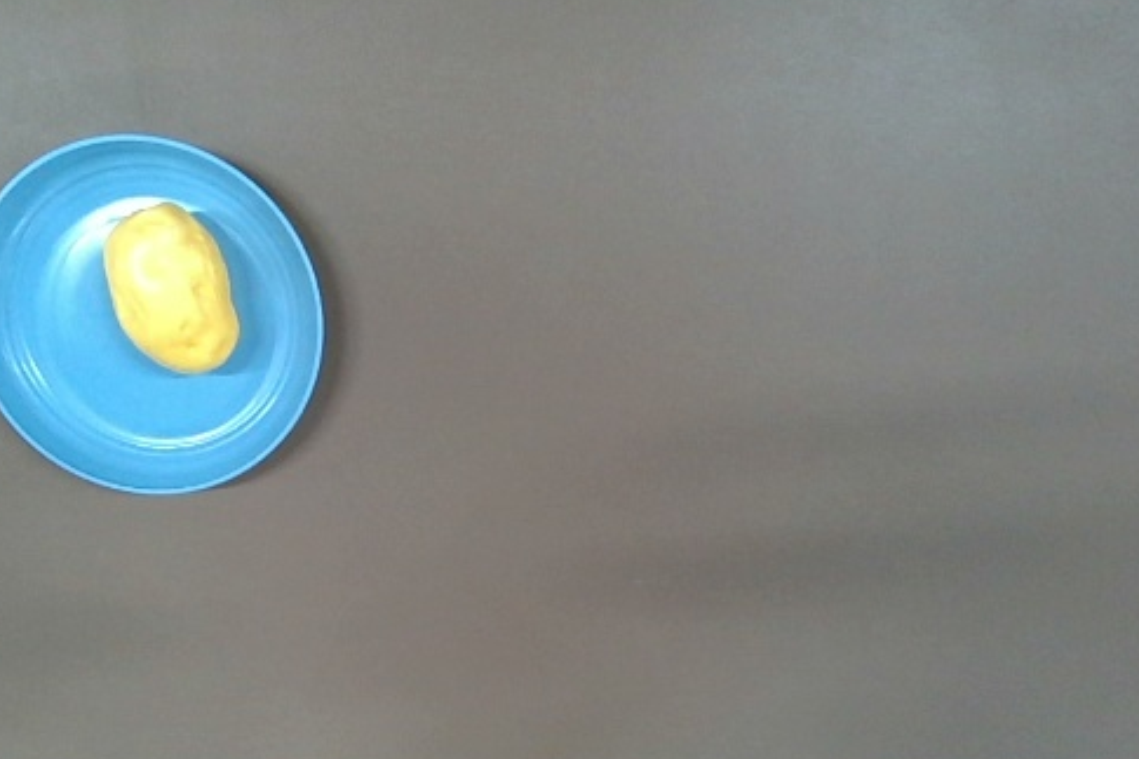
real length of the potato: 8.9 centimeters
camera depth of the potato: 47.5 centimeters
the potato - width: 6.1 centimeters
